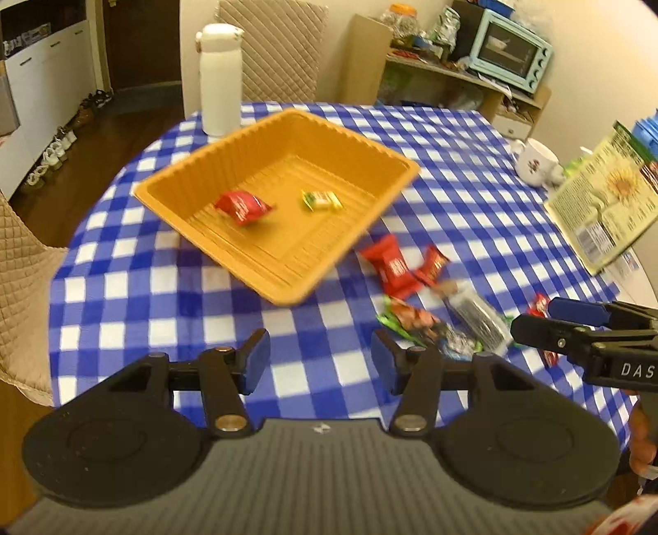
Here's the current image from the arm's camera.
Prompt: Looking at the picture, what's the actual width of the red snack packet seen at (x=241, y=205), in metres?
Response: About 0.03m across.

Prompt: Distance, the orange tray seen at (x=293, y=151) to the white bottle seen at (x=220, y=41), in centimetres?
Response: Around 21cm.

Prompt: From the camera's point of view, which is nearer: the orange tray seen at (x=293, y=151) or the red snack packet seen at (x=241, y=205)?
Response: The red snack packet sits closer.

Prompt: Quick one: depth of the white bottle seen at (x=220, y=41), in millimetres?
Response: Approximately 338mm.

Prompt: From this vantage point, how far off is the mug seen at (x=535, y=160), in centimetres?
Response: I'd estimate 50cm.

